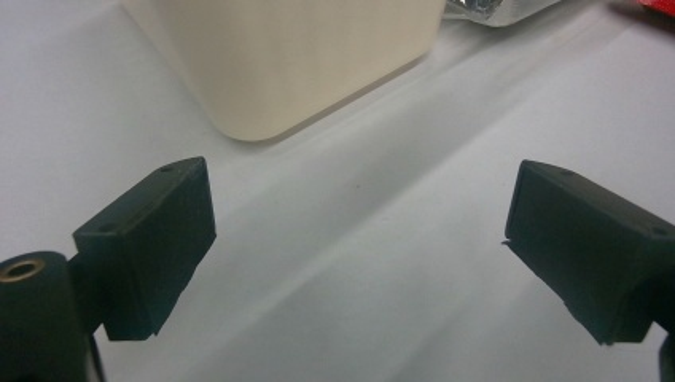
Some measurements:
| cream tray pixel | column 303, row 64 |
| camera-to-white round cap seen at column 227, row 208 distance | Can't see any white round cap |
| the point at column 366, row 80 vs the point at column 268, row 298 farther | The point at column 366, row 80 |
